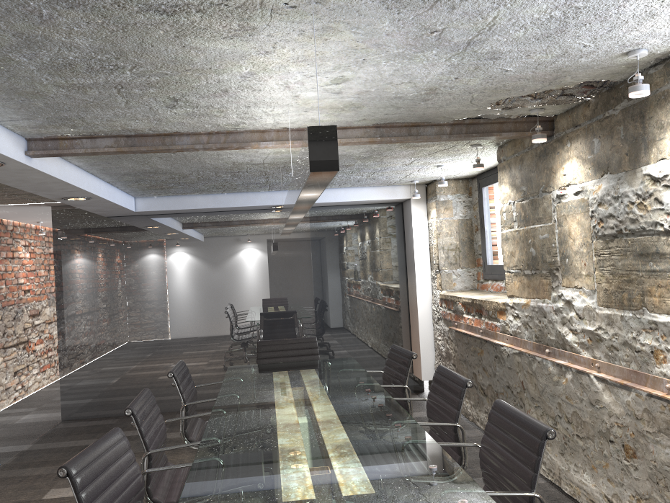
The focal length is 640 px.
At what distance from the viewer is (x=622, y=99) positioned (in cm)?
290

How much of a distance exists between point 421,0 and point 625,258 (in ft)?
5.63

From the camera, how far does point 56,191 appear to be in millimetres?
4367

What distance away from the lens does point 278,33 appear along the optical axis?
2.04 metres

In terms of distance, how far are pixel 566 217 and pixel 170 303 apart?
4.27m

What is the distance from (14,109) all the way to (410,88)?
1714mm

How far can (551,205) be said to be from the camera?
3.68m

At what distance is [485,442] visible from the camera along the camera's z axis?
8.13ft

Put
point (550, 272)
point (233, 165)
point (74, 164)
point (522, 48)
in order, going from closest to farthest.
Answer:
1. point (522, 48)
2. point (550, 272)
3. point (74, 164)
4. point (233, 165)

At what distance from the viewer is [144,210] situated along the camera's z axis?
20.0 ft

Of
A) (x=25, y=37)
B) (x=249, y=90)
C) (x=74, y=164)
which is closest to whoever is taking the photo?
(x=25, y=37)

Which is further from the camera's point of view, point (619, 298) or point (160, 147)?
point (160, 147)

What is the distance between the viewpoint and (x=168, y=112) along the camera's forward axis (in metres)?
2.94

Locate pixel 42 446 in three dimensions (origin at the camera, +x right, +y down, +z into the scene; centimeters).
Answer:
(-248, 166, 542)

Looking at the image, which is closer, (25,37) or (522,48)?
(25,37)

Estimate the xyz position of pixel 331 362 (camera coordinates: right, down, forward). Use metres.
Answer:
(-0.02, 0.78, 4.54)

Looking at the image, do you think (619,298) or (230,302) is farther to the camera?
(230,302)

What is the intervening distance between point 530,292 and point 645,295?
1.23 m

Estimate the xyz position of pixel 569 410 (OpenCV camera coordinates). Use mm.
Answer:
(1307, 885, 3577)

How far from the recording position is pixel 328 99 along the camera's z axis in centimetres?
290

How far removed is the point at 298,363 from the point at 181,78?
2583 millimetres

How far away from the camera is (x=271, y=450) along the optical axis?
2.44 m

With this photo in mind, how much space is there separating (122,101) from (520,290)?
272 cm
